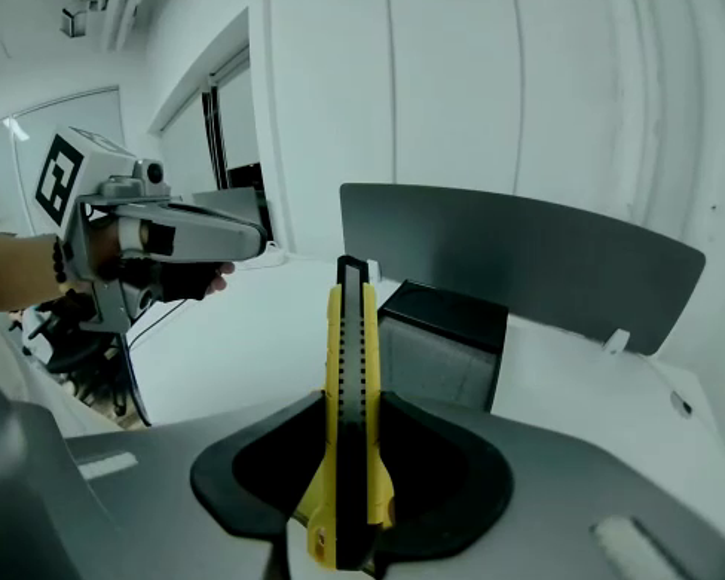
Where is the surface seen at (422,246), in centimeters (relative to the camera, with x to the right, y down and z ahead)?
(13.5, -9.8, 49.0)

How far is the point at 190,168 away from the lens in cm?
145.5

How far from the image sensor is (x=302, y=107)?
23.25 inches

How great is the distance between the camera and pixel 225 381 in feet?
1.102

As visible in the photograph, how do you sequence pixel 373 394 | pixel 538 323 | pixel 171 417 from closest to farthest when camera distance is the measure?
pixel 373 394 → pixel 171 417 → pixel 538 323

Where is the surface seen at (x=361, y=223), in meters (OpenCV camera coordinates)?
(-0.001, -0.166, 0.550)

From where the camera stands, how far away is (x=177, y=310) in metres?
0.522

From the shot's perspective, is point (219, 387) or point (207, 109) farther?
point (207, 109)

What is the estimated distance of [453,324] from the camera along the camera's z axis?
0.336 metres

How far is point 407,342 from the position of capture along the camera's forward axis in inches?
13.05

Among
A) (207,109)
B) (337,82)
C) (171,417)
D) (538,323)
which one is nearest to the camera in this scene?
(171,417)

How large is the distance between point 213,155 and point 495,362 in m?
1.822

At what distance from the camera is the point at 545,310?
395 millimetres

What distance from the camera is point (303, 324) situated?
1.525 ft

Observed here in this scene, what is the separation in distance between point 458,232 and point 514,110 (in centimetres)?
30.0

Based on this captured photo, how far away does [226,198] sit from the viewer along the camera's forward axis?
0.890 meters

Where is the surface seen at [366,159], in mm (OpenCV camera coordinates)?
(13, -367, 580)

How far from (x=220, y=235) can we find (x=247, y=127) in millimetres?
1314

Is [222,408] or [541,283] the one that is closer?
[222,408]

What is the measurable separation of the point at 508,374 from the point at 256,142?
1.397 m

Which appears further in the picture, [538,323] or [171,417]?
[538,323]

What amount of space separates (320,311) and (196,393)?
0.969 feet

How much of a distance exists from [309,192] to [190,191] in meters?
1.696
